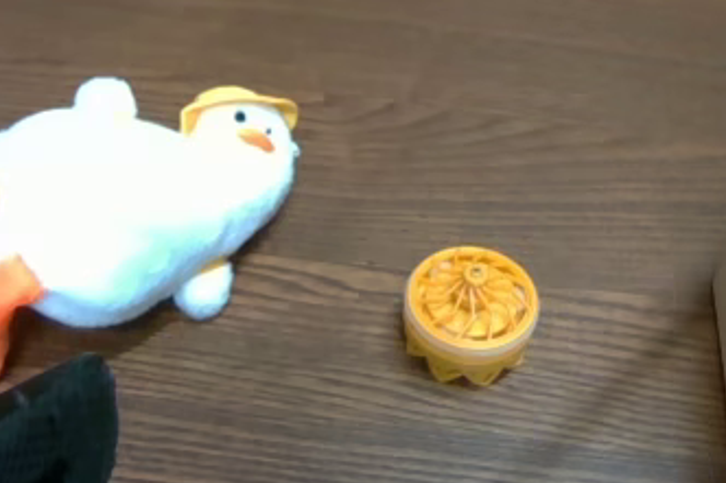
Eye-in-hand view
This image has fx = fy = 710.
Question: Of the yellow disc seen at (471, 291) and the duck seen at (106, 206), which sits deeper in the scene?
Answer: The yellow disc

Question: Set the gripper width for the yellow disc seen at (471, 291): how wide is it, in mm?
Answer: 50mm

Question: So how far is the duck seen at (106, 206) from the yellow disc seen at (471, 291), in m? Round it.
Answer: 0.13m

